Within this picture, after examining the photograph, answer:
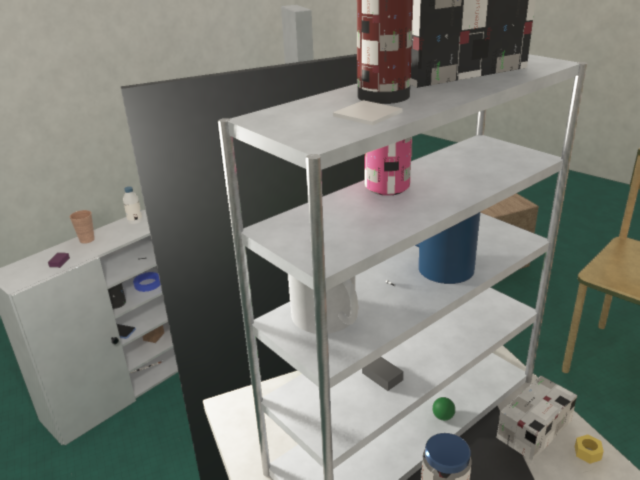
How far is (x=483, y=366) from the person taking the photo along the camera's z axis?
1161 millimetres

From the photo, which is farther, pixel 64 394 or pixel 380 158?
pixel 64 394

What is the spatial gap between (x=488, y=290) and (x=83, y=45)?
266.6cm

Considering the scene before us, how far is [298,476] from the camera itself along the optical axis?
956 millimetres

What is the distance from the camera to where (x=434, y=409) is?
1034 millimetres

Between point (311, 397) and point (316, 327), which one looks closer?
point (316, 327)

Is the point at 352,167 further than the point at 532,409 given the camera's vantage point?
Yes

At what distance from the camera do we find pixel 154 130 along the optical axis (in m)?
1.203

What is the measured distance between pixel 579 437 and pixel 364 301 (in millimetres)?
456

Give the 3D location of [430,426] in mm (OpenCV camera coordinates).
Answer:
(190, 320, 1036)

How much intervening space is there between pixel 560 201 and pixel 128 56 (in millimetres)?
2843

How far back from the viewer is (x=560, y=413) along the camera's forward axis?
39.23 inches

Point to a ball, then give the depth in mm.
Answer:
(443, 408), 1024 mm

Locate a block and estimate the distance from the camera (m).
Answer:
[383, 373], 0.918 m

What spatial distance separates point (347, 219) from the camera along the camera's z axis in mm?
779

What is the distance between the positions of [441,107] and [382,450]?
58.2 centimetres

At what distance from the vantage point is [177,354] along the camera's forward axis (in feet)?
4.806

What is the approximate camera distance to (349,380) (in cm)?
93.4

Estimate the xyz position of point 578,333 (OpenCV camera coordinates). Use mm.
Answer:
(1150, 416, 2685)
